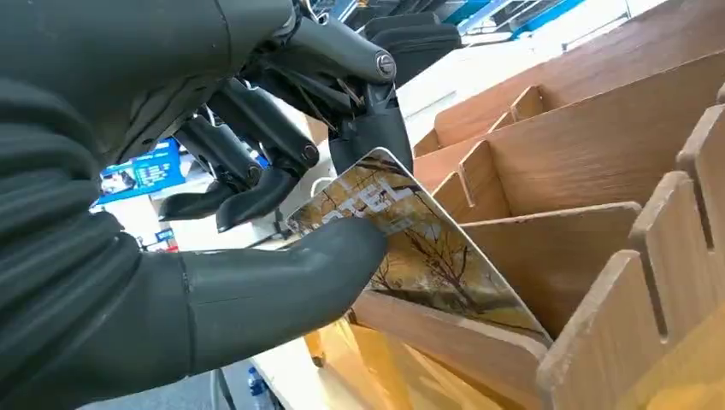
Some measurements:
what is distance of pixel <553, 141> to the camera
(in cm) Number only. 18.7
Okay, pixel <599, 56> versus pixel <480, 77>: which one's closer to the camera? pixel <599, 56>
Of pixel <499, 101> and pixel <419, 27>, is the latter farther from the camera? Yes
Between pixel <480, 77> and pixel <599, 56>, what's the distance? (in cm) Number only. 43.9
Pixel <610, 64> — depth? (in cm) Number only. 19.5
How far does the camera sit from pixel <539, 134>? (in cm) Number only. 19.1
